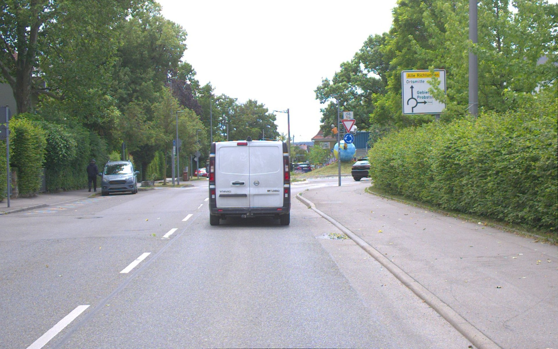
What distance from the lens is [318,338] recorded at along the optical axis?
8.41 metres

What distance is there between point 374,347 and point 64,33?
6026 cm

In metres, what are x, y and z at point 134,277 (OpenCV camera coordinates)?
(-1.79, 1.33, 12.51)

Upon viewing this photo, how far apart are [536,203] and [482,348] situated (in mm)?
10994

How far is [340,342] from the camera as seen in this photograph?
27.2ft

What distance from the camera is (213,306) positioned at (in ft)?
33.3

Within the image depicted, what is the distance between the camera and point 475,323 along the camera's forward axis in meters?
8.96

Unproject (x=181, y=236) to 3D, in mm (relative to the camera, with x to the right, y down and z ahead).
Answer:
(-1818, 1224, 18866)

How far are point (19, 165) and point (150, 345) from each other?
31260 mm

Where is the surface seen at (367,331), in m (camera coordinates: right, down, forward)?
(0.80, 1.41, 8.82)

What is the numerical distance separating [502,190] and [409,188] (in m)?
14.3

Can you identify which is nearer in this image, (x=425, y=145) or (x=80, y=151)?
(x=425, y=145)

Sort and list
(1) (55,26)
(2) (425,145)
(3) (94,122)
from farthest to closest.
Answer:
1. (1) (55,26)
2. (3) (94,122)
3. (2) (425,145)

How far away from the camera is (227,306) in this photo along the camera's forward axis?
401 inches

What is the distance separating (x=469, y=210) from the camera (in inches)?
938

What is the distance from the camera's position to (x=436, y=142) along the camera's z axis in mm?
27589

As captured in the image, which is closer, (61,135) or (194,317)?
(194,317)

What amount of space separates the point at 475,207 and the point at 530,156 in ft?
17.8

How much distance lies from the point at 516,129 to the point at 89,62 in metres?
43.8

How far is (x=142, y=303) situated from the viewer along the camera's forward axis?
10.3 meters

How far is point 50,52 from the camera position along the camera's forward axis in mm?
65790

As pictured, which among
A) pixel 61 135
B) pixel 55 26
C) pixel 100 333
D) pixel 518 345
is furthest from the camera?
pixel 55 26
